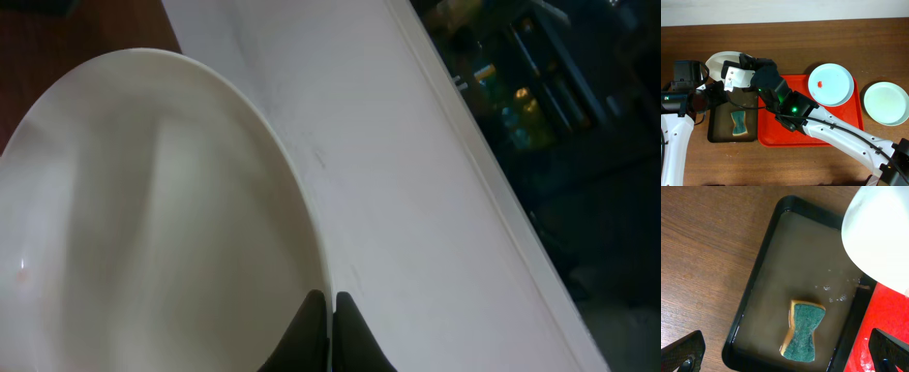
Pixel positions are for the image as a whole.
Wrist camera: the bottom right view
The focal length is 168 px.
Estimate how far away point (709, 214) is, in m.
0.270
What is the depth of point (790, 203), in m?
0.266
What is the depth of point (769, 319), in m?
0.283
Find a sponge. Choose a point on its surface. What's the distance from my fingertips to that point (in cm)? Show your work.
Where the fingertips would meet: at (786, 338), depth ≈ 9.5 cm
Sponge: at (803, 328), depth ≈ 26.4 cm
Forward = object depth − fingertip depth = 26.4 − 9.5 = 16.9 cm
Right of the fingertips ≈ 2.5 cm
Down from the fingertips ≈ 4.3 cm
Total distance = √(forward² + right² + down²) = √(16.9² + 2.5² + 4.3²) = 17.6 cm
